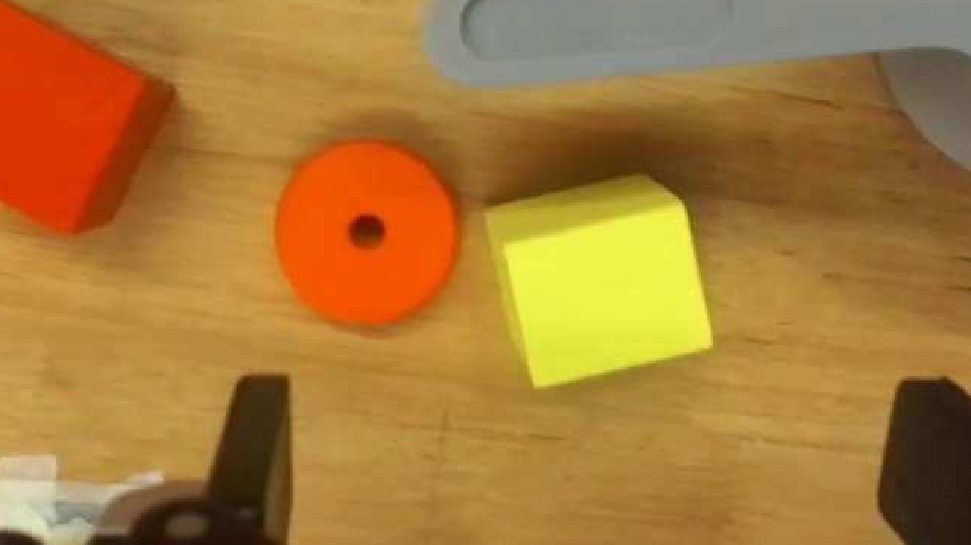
How wide does the hand have to open to take the orange disc seen at [324, 245]?
About 3.7 centimeters.
Is the yellow block seen at [607, 290] small enough across to fit a 2 centimeters opening?
No.
What is the distance between the yellow block seen at [607, 290] and the red block seen at [29, 116], measured point to point?
About 10.8 centimeters.
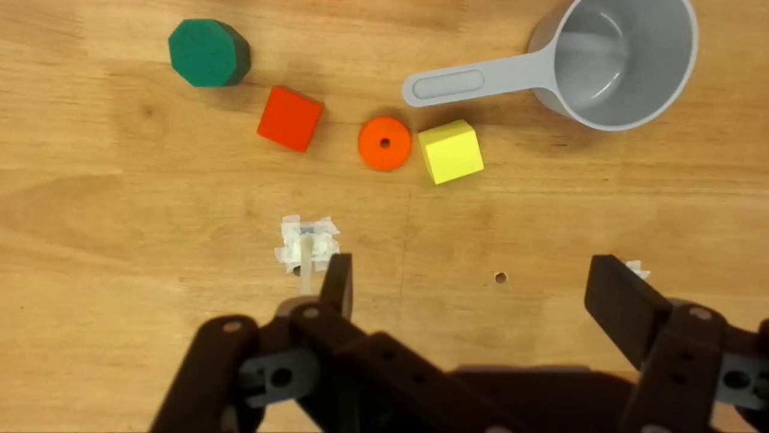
How wide does the hand have to open to take the red block seen at [289, 118]?
About 3.3 centimeters.
What is the distance between the green block seen at [204, 52] and the red block seen at [289, 118], measured point to point?
About 5.9 centimeters.
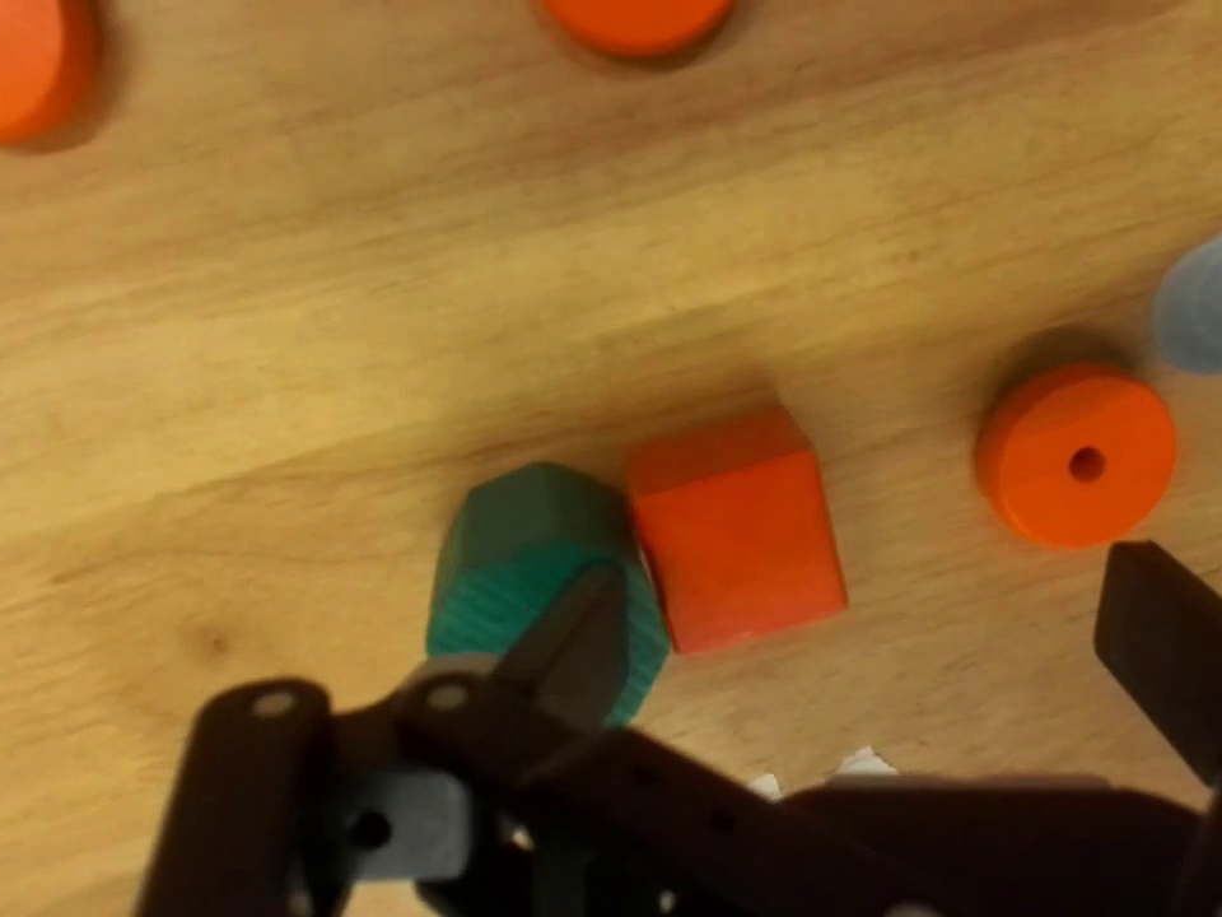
What is the distance between the red block seen at [749, 547] and the green block seen at [539, 524], measured point to point?
About 3.5 centimeters.
